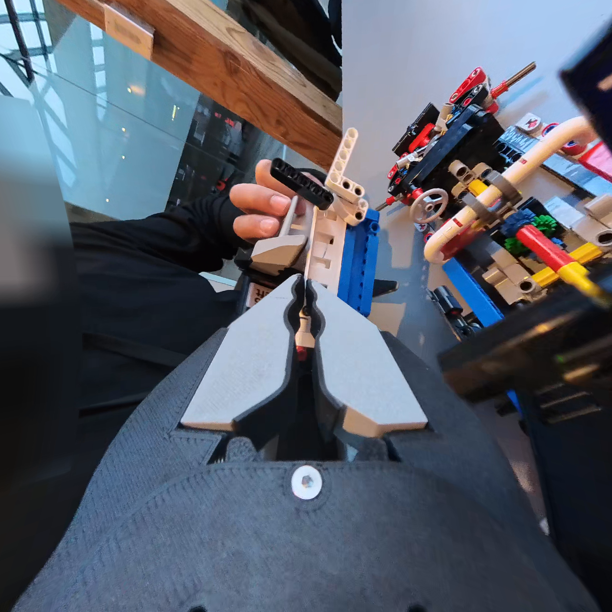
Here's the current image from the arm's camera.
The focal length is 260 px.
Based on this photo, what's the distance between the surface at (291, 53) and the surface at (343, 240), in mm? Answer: 1387 mm.
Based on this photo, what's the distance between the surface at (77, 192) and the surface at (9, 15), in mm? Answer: 2175 mm.
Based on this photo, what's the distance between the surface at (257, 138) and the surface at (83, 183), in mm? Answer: 2521 mm.
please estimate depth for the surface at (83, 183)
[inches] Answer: 112.9 in.
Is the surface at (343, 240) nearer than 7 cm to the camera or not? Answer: Nope.
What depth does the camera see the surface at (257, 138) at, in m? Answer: 4.162 m.
